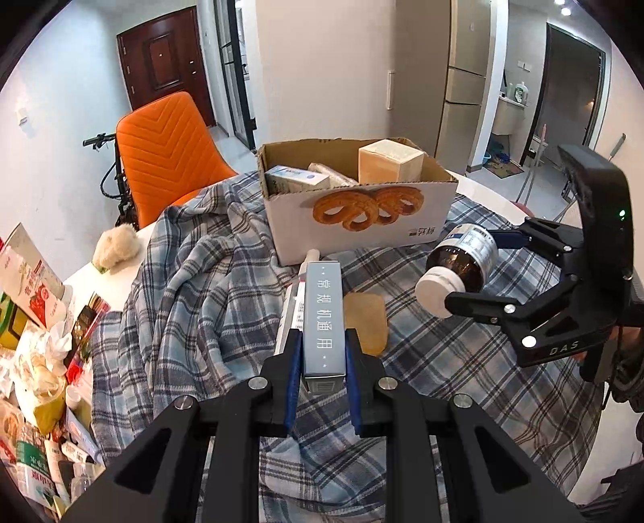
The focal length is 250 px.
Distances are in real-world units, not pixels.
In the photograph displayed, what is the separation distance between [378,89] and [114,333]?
193.8 centimetres

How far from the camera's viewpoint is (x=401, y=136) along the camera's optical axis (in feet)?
5.301

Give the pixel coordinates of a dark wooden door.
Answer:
(161, 64)

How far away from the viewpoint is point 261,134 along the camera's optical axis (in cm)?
148.0

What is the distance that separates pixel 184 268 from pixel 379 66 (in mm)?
1831

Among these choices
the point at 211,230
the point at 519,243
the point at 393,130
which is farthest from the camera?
the point at 393,130

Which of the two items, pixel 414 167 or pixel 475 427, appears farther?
pixel 414 167

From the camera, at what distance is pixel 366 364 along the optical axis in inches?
3.50

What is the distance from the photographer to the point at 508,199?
5.432ft

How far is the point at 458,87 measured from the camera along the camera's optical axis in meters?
1.041

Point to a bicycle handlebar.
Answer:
[99, 141]

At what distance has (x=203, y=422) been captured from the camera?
6.0cm

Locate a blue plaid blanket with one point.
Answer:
[209,290]

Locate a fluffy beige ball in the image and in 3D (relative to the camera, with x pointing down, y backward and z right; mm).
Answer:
(117, 250), at (-33, -281, -313)

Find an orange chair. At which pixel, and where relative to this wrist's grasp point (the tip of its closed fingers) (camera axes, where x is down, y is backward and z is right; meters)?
[165,153], offset (-0.513, -0.638, -0.633)

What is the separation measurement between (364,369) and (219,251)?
24.8 centimetres

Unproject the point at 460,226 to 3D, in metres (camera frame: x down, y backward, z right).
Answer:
(-0.040, -0.192, 0.122)

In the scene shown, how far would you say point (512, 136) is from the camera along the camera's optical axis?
201.6 centimetres

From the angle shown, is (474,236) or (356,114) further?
(356,114)

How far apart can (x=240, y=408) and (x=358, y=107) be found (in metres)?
1.857

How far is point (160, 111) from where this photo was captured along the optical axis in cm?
66.6

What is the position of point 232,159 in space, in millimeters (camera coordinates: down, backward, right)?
(-1143, -2214, -913)
